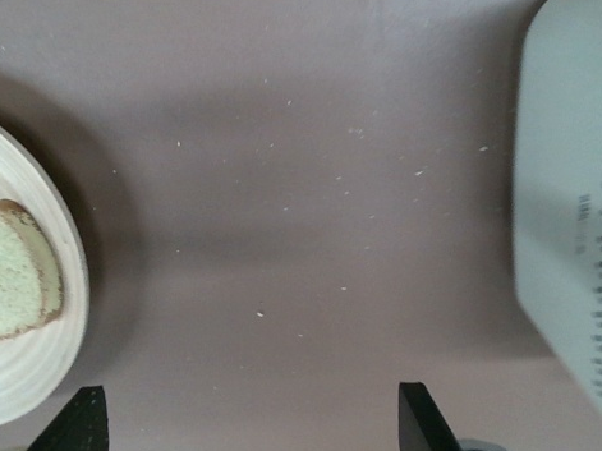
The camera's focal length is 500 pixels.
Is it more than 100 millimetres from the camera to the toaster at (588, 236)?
Yes.

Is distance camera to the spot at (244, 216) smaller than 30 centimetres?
No.

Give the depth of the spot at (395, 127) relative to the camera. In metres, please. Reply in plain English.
The z-distance from the camera to the spot at (395, 127) is 0.345 metres.

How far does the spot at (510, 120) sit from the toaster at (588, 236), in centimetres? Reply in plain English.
Measured in 3D, the distance from the toaster at (588, 236) to the spot at (510, 120) is 11.6 centimetres.

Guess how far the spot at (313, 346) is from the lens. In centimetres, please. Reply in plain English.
The spot at (313, 346) is at a depth of 40.6 centimetres.

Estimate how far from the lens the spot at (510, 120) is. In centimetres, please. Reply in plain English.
The spot at (510, 120) sits 33.9 centimetres from the camera.

